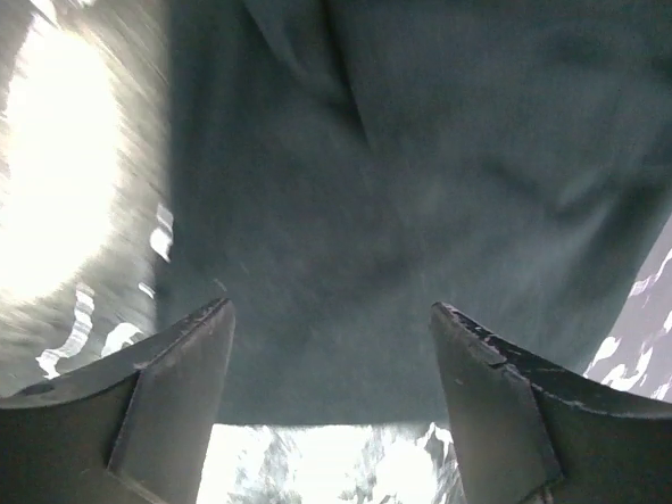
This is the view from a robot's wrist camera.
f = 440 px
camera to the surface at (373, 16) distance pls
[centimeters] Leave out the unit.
14.8

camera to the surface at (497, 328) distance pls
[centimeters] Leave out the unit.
23.5

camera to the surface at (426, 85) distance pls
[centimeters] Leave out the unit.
16.5

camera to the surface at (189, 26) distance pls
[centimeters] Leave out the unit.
14.2

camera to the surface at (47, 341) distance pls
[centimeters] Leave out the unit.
18.1

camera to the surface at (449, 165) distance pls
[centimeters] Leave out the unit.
18.5

